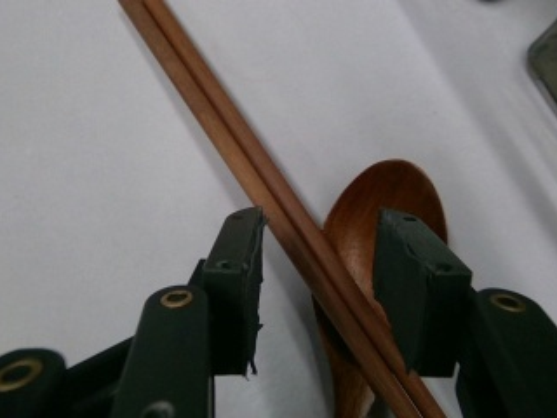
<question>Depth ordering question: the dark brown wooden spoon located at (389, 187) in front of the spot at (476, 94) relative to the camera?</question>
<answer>Yes.</answer>
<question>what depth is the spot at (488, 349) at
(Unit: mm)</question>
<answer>59 millimeters.</answer>
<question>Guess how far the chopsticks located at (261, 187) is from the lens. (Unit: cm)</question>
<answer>12.5 centimeters.</answer>
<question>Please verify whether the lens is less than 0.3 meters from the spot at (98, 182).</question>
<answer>Yes.</answer>
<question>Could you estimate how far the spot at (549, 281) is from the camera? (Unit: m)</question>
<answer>0.127 meters.</answer>
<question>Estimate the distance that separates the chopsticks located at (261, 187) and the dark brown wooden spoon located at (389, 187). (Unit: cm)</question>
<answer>4.1 centimeters.</answer>
